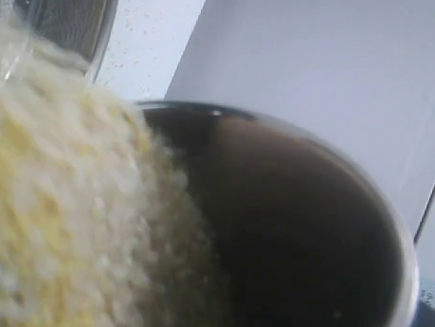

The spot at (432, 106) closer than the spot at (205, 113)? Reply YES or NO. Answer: NO
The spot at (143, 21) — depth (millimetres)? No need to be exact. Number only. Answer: 387
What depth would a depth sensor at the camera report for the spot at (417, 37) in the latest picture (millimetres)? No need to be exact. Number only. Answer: 907
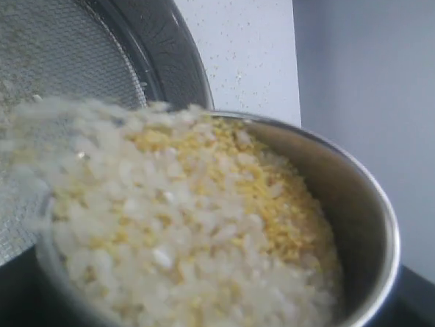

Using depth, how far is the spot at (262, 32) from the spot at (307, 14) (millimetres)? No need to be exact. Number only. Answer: 644
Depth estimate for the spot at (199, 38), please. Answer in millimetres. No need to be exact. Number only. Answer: 343
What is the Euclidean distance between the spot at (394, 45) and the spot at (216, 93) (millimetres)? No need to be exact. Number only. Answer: 685
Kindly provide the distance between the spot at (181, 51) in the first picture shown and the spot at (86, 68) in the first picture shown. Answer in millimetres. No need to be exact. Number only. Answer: 276
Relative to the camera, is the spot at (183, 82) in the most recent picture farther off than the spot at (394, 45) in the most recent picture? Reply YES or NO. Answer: NO
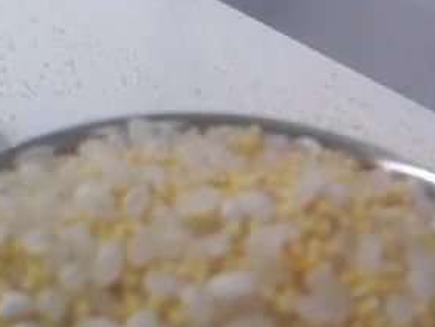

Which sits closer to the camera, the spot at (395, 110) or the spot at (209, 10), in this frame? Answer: spot at (395, 110)
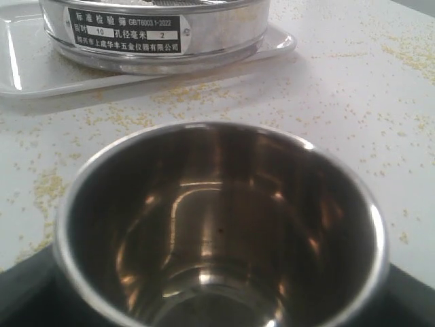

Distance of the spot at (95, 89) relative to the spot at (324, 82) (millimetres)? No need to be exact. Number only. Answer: 188
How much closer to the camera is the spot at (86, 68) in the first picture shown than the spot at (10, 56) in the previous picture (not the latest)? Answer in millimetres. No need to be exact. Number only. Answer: 267
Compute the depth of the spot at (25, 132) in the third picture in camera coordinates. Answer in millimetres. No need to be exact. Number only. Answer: 412
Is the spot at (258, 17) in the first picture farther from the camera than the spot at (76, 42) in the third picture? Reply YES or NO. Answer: YES
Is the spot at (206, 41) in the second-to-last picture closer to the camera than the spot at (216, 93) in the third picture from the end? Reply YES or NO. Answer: NO
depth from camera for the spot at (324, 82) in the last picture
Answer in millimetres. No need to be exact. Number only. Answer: 287
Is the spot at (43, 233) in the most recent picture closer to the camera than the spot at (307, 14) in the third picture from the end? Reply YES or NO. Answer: YES
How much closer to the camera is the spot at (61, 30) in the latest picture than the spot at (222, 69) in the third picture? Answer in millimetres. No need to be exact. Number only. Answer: 253
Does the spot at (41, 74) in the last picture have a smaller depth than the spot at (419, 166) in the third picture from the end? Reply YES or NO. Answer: YES
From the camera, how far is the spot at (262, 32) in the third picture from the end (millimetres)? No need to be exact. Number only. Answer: 450
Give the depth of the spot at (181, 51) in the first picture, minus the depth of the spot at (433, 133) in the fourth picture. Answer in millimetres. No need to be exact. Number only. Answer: 253
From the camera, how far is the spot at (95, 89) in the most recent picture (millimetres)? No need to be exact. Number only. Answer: 260
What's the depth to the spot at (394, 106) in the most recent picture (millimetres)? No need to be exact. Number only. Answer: 261
